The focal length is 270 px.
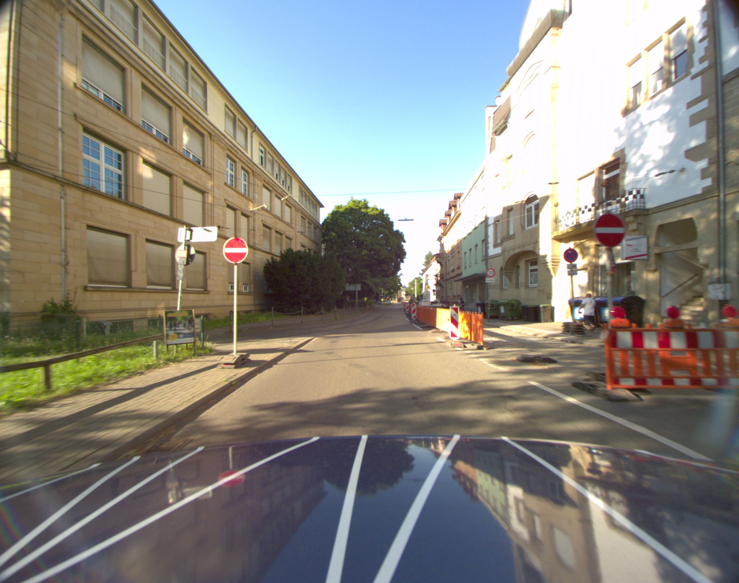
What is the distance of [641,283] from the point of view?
1153 cm

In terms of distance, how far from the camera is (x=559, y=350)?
393 inches

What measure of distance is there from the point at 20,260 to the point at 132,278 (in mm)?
3823

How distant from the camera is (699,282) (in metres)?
11.3

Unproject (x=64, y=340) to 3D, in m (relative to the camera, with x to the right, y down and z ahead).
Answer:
(-10.06, 1.61, 8.76)

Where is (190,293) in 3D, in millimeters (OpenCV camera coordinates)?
(-10752, 128, 16168)

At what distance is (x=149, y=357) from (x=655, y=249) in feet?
58.8

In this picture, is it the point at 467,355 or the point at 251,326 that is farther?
the point at 251,326

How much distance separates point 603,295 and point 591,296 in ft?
1.55

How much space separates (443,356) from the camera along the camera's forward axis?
873cm

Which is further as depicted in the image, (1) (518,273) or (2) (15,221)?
(1) (518,273)

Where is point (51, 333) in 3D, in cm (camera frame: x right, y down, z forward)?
(-1119, 148, 935)

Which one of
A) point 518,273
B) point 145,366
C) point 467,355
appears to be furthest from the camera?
point 518,273

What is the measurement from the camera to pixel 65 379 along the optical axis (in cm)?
485

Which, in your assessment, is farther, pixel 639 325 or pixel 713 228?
pixel 639 325

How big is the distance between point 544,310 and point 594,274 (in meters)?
3.48

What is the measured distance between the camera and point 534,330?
15.6 metres

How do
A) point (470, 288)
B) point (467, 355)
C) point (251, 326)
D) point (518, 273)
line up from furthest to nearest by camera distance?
point (470, 288)
point (518, 273)
point (251, 326)
point (467, 355)

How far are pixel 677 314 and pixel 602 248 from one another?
1094 centimetres

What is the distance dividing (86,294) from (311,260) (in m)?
15.0

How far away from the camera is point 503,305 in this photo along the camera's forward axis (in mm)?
21315

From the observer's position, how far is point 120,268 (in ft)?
40.8

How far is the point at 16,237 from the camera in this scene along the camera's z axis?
8887 mm
